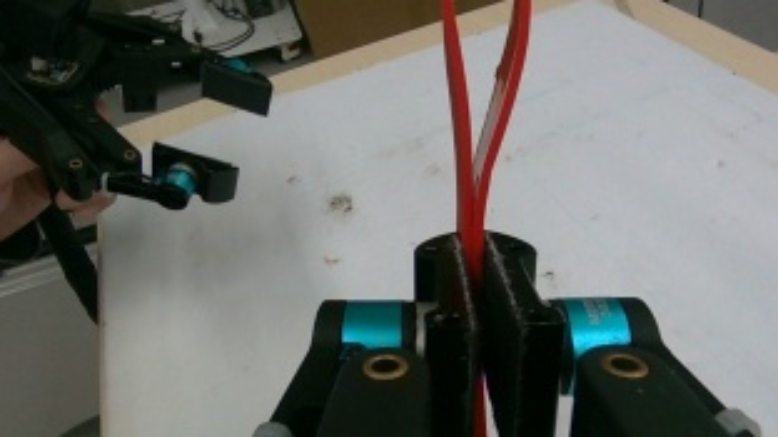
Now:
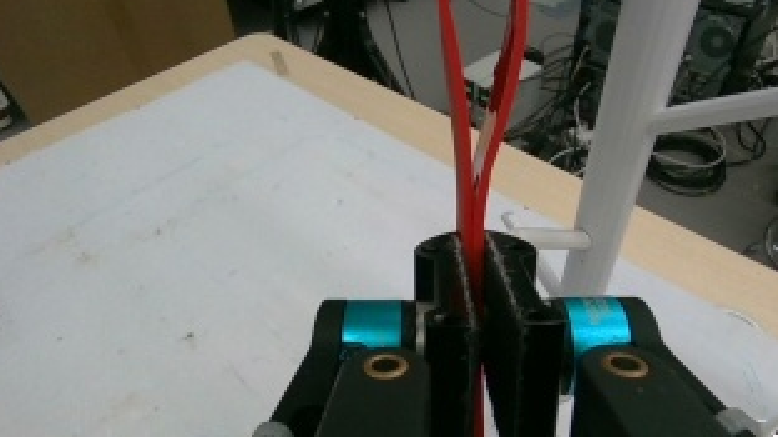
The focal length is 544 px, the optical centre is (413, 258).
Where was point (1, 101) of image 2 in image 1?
[296, 33]
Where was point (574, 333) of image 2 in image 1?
on the gripper
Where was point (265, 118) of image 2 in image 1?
[620, 60]
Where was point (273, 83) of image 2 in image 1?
[626, 25]
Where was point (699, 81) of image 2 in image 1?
out of view
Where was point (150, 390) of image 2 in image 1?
hidden
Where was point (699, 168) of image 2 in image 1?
out of view
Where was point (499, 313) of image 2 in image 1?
on the gripper
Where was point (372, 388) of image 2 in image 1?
on the gripper
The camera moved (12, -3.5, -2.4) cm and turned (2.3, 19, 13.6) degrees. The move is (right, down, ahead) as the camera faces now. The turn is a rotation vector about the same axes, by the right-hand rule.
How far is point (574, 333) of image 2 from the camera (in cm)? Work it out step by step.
Match in image 1: it moves with the camera, so can't triangulate
Estimated depth: about 8.3 cm
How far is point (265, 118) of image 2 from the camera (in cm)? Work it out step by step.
Match in image 1: (620, 60)
Lens distortion: small
With the camera's turn undone = (620, 60) rotated by (-2.3, -19, -13.6) degrees = (385, 74)
Disparity in x = 385 - 265 = 120 px
Pixels from centre = 385 - 413 = -28 px
Depth = (focal length * move right - pixels from centre * move ahead) / disparity = (544 * 12 - (-28) * (-2.4)) / 120 = (6528 - 67.2) / 120 = 6460.8 / 120 = 53.8 cm
